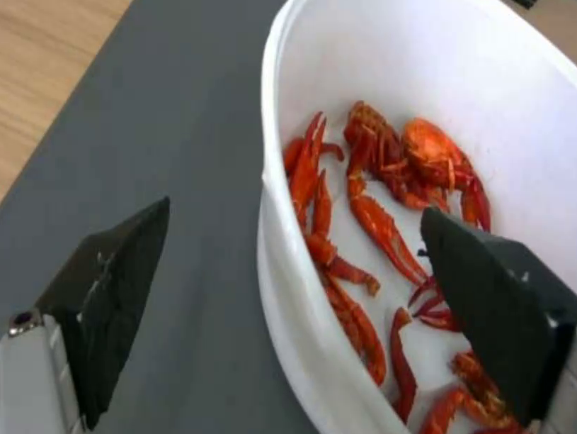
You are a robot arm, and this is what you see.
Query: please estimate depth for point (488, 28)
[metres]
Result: 0.230
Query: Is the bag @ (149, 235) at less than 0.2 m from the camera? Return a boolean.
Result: no bag visible
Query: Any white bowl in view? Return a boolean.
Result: true
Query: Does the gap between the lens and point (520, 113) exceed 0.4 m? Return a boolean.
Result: false
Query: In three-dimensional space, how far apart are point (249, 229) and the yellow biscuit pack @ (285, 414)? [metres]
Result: yellow biscuit pack not found
